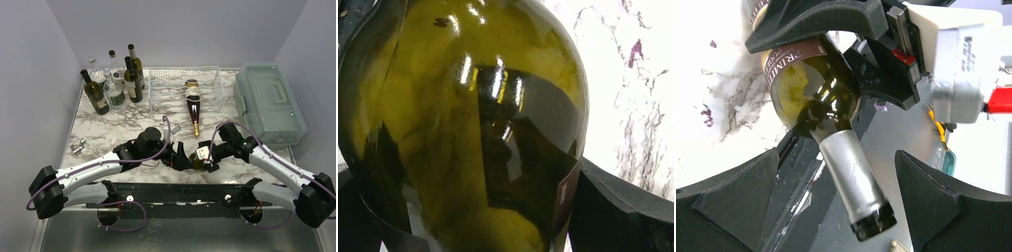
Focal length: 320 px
* **the green bottle at [465, 104] or the point at [564, 4] in front:** green bottle at [465, 104]
* **range to the point at [550, 248] (inches):** 4.0
* **depth to the point at [667, 107] (inches):** 11.3
* **depth at the point at [401, 29] (inches):** 2.5
* **lens-to-point at [652, 110] distance (inches):** 11.1
* **the point at [397, 131] z-depth (inches):** 2.6
* **the point at [365, 76] z distance from camera (inches):** 2.6
